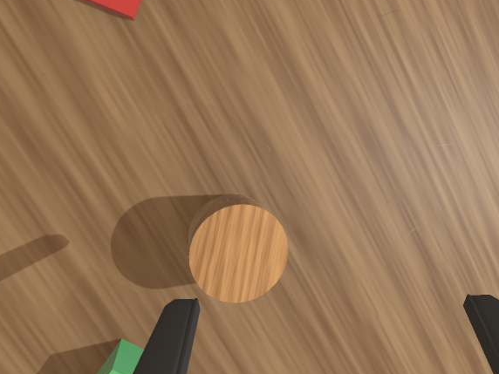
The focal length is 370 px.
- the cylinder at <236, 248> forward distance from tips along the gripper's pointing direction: 0.046 metres
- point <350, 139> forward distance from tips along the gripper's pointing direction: 0.105 metres
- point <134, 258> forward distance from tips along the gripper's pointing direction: 0.055 metres
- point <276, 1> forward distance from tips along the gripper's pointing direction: 0.129 metres
